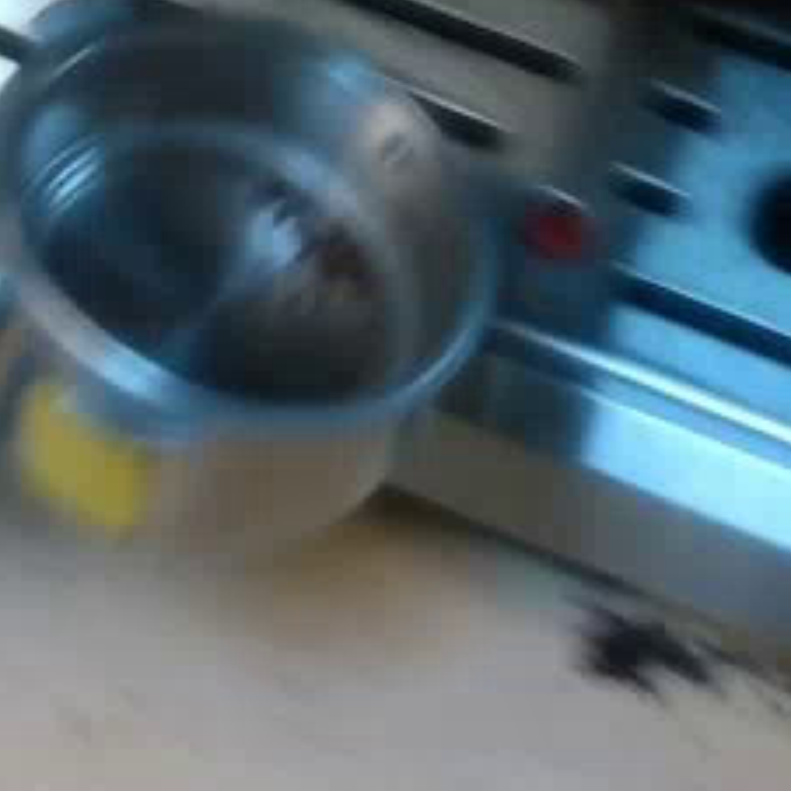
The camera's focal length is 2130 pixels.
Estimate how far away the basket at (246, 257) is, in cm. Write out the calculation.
True size ≈ 7.9 cm
Edge pixels: (238, 15), (238, 547)
Apparent size = 547 - 15 = 532 px
Distance from the camera = focal length · true size / apparent size = 2130 · 7.9 / 532 = 31.6 cm
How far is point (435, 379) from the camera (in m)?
0.29
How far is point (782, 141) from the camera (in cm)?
33.7
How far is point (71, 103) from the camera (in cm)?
30.3
